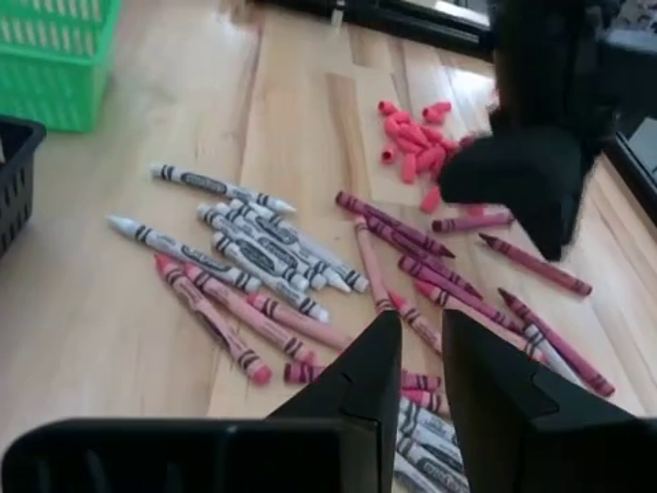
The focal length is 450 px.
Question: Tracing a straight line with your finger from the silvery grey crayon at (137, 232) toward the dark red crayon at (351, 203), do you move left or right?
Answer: right

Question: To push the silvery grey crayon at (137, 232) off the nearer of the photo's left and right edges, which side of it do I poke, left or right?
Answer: right

